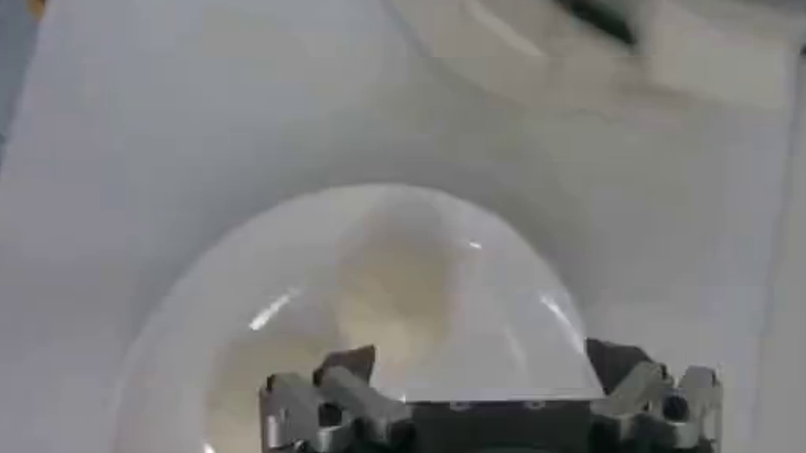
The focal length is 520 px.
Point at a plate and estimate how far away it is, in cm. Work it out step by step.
Location: (383, 266)
Opposite edges: (116, 419), (544, 261)
Apparent size = √((544 − 116)² + (419 − 261)²) = 456 px
Real size ≈ 27.4 cm
Distance from the camera = focal length × real size ÷ apparent size = 520 × 27.4 ÷ 456 = 31.2 cm
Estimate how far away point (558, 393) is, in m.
0.383
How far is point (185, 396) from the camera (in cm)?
29.8
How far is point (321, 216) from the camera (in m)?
0.321
